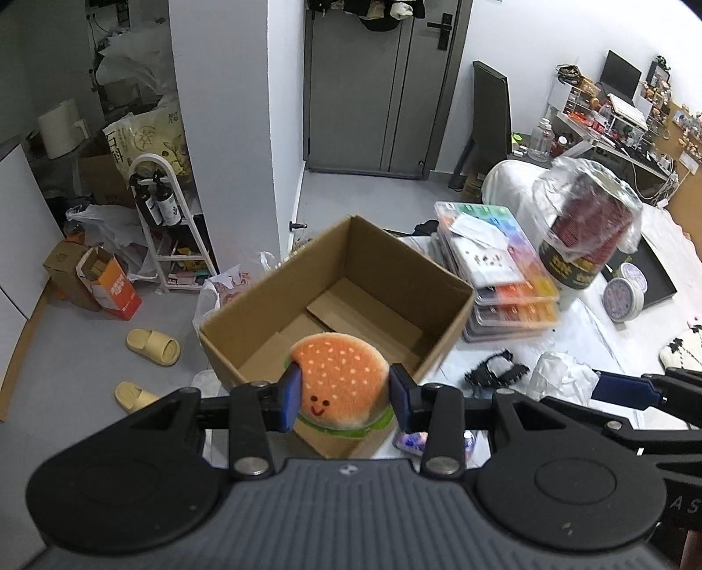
Need depth of the clock at (x=622, y=296) from the camera. Answer in meters. Answer: approx. 0.699 m
At what distance from the camera does the plush hamburger toy at (x=341, y=386) appear? Answer in meters. Answer: approx. 0.143 m
Where along the depth axis is the spot at pixel (x=259, y=311), counting from the camera? Answer in meters. Answer: approx. 0.297 m
In three-dimensional space, how far apart are the clock at (x=622, y=296) and the plush hamburger toy at (x=341, y=386)? Answer in meters. Answer: approx. 0.977 m
Which would the camera see as farther away: the spot at pixel (x=498, y=248) or the spot at pixel (x=195, y=412)? Answer: the spot at pixel (x=498, y=248)
The spot at pixel (x=154, y=290) is less than 0.8 m from camera, true? (Y/N) Answer: N
